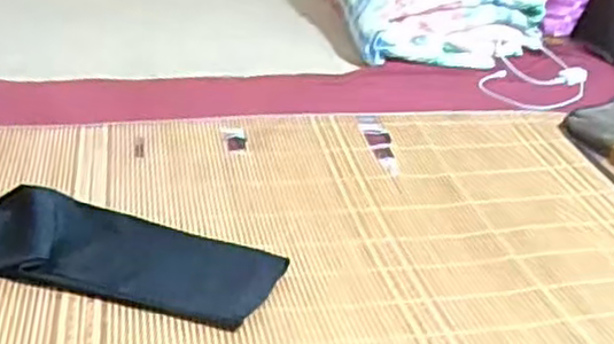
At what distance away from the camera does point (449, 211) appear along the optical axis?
105.1 cm

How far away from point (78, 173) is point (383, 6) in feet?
2.531

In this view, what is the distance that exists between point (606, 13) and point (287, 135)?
99.9 cm

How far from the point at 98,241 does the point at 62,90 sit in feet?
1.700

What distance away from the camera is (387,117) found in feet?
4.189

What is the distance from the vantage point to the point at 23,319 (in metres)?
0.760

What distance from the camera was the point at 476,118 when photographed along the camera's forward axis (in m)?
1.299

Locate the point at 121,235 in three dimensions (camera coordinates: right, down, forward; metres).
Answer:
(-0.219, 0.075, 0.919)

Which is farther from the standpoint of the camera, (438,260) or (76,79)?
(76,79)

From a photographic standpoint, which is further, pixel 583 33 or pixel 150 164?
pixel 583 33

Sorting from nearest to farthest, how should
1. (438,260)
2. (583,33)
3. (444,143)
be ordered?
(438,260) < (444,143) < (583,33)

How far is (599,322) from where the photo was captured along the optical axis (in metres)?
0.837

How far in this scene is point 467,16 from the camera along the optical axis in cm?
157.4

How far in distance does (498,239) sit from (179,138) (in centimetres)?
48.8

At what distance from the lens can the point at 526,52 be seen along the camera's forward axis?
1601 millimetres

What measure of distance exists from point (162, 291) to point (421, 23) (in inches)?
36.43

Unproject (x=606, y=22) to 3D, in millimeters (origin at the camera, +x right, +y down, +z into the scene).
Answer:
(703, -351, 1795)

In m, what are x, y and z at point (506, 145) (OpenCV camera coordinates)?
(0.318, -0.043, 1.217)

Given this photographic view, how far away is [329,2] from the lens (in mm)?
1964

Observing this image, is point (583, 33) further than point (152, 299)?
Yes

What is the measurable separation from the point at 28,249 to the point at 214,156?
328 millimetres

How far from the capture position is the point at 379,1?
157.8 centimetres

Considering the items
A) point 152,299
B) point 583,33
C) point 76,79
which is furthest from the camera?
point 583,33
